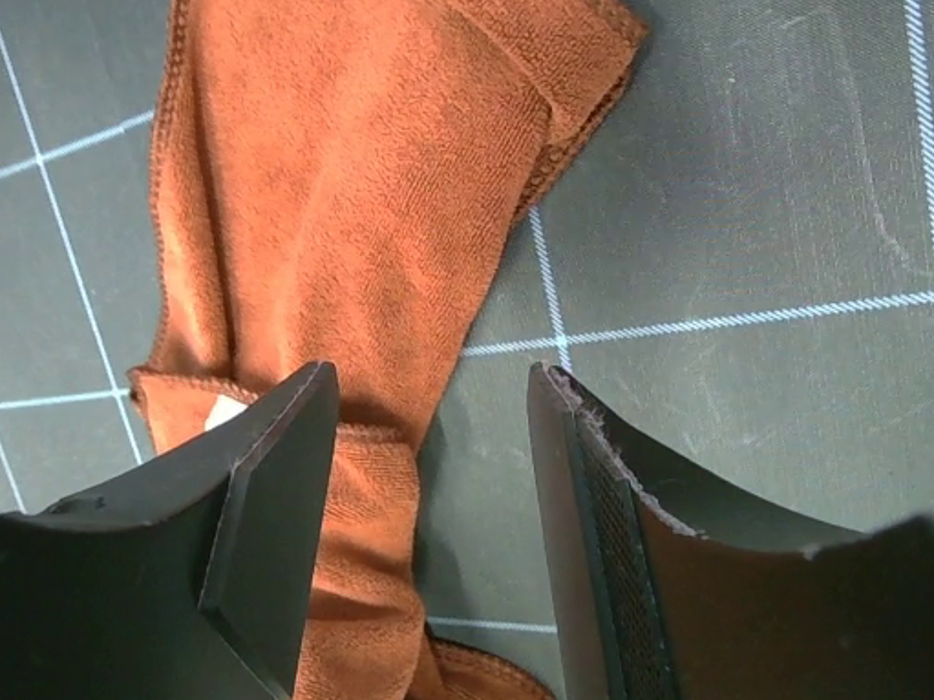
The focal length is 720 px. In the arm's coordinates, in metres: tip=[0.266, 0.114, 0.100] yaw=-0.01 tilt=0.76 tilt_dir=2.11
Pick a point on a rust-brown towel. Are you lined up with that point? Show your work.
Rust-brown towel: at (393, 64)
Spot straight below the gripper: (558, 297)
Offset right in the picture ≈ -0.048 m
Offset up in the picture ≈ 0.070 m
Picture right, in the arm's axes = (cos(yaw), sin(yaw)) = (cos(-0.01), sin(-0.01)) = (1.000, -0.010)
Picture up, in the arm's axes = (-sin(yaw), cos(yaw)) = (0.010, 1.000)
Move = offset right × picture right + offset up × picture up = -0.048 × (1.000, -0.010) + 0.070 × (0.010, 1.000) = (-0.047, 0.070) m
New position = tip + move = (0.266, 0.114) + (-0.047, 0.070) = (0.219, 0.184) m
Length of the move = √((-0.047)² + 0.070²) = 0.084 m
Lined up (within 0.02 m)? 0.084 ≥ 0.02, so no
